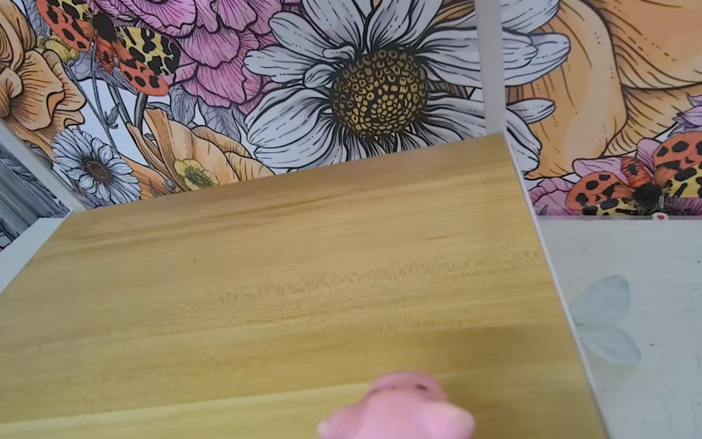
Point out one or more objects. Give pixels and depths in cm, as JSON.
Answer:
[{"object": "pink pig toy", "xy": [399, 418], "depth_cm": 8.2}]

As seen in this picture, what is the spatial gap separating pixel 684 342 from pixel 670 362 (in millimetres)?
22

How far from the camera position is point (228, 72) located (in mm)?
432

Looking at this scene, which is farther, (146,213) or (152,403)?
(146,213)

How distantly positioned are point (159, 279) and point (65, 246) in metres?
0.094

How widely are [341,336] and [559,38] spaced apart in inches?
11.24

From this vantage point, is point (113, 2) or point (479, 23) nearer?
point (479, 23)

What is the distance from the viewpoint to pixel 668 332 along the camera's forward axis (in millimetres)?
264

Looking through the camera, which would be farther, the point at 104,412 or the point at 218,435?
the point at 104,412

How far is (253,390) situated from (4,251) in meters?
0.682

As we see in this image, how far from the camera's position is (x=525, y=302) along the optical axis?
0.457 ft

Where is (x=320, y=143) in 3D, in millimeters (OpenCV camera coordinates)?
(-31, -77, 451)

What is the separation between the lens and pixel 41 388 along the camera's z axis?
0.185m

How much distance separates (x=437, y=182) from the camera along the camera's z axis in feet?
0.670

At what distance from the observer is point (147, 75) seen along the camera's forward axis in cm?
47.0

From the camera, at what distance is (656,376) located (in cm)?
24.7

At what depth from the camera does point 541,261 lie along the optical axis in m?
0.150

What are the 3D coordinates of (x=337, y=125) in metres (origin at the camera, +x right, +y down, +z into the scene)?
(-0.011, -0.091, 0.428)
